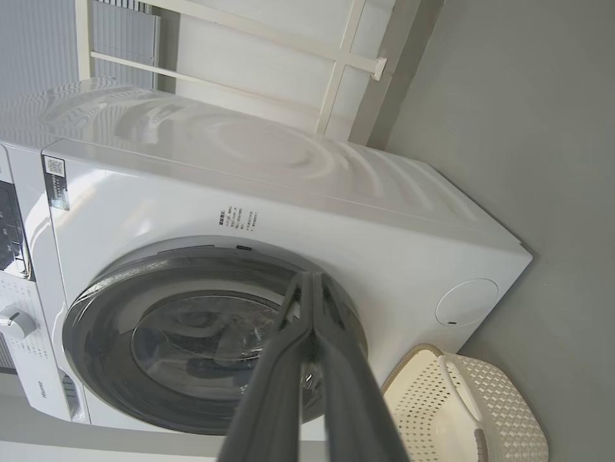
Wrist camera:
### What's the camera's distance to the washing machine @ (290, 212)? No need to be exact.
40 cm

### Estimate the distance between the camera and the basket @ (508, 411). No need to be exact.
38 cm

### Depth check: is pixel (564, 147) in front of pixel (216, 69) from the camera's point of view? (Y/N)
Y

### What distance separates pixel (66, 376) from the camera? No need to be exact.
51 cm

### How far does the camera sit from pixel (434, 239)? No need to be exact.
44 cm

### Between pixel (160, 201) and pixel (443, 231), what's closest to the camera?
pixel (160, 201)

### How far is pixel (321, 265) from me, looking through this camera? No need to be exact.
45 cm

